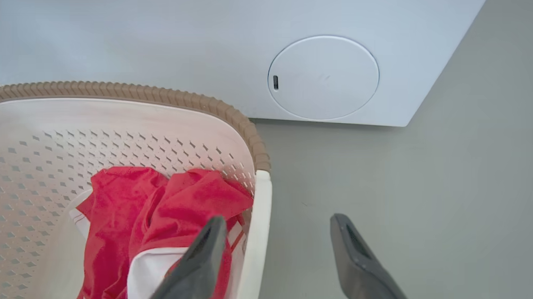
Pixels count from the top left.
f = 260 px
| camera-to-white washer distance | 228 mm. |
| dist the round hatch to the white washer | 170 mm. |
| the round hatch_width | 109 mm. |
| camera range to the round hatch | 256 mm. |
